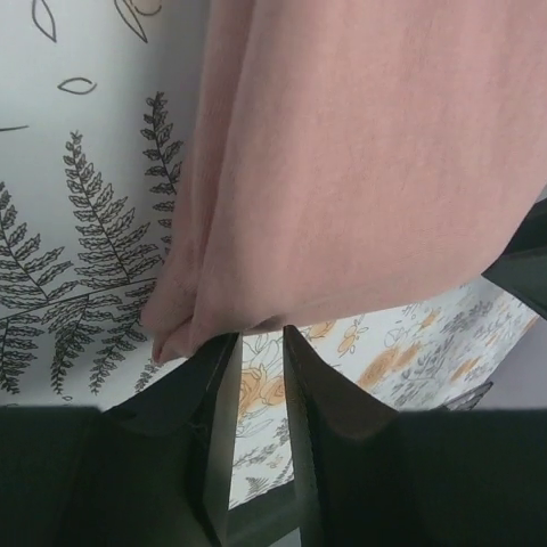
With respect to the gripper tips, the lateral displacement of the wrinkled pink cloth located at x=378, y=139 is 1.3 inches right.
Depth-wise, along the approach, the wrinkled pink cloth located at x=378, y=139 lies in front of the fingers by 0.8 inches.
